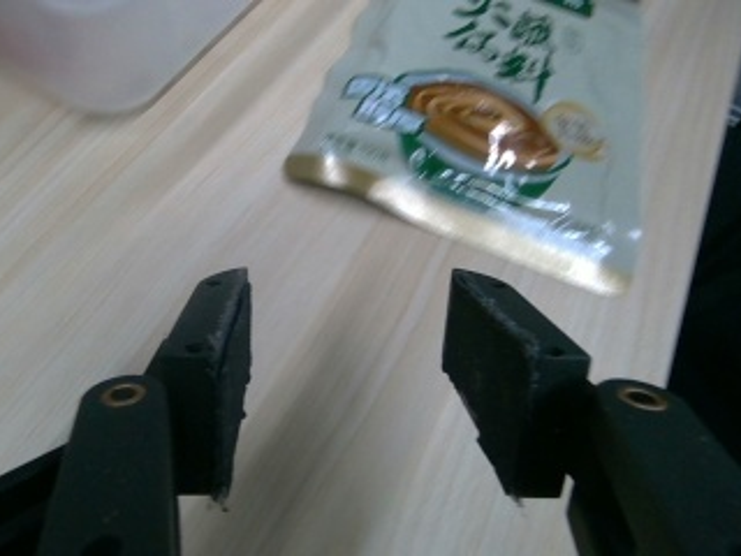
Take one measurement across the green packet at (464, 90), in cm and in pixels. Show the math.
Real span: about 12.2 cm
Endpoints: (350, 48), (638, 155)
Span in the image = sqrt((638 - 350)^2 + (155 - 48)^2) = 307 px
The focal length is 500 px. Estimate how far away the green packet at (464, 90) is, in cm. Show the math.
Distance = focal length * real span / span in the image = 500 * 12.2 / 307 = 19.9 cm
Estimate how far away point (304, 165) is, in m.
0.18
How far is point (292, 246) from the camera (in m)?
0.17
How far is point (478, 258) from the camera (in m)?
0.17
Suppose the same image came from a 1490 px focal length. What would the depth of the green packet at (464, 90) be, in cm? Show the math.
Distance = focal length * real span / span in the image = 1490 * 12.2 / 307 = 59.2 cm
